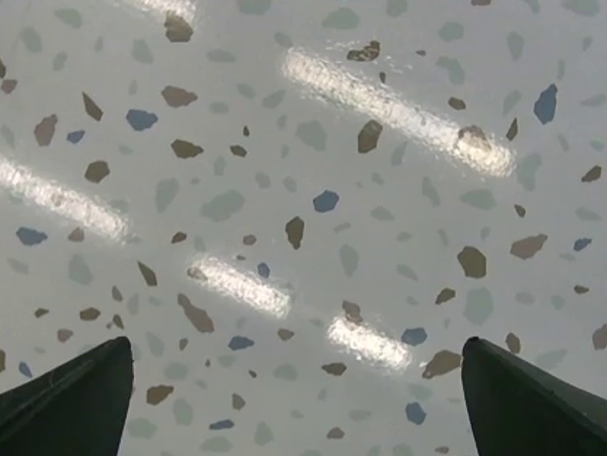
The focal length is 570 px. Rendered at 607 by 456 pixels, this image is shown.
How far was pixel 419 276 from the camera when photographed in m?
0.351

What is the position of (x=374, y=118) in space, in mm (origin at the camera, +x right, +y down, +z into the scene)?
(42, -63, 343)

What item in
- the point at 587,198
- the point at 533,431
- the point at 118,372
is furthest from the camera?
the point at 587,198

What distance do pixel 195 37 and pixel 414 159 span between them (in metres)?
0.146

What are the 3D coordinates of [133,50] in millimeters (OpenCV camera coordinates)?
(-100, -104, 346)

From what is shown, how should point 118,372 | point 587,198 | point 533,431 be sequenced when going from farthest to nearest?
point 587,198
point 118,372
point 533,431

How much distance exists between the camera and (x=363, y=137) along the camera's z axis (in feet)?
1.130

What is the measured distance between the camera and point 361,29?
339mm

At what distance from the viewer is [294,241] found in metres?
0.352

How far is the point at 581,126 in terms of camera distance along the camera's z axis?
1.108ft

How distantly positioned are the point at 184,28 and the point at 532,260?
0.248 meters

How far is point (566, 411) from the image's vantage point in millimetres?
91

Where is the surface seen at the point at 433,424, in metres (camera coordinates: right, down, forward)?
(0.084, 0.127, 0.360)

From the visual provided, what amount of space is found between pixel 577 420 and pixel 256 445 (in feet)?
1.018

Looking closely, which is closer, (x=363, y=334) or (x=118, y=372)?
(x=118, y=372)

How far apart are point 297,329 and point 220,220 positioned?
8.3 cm

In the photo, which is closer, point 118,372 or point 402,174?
point 118,372

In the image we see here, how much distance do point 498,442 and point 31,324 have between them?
330 millimetres

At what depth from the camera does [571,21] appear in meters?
0.332

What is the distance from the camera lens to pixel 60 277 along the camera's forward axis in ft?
1.187

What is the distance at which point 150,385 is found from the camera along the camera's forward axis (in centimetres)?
36.6

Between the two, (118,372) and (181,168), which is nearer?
(118,372)

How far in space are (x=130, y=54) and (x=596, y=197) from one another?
11.33 inches
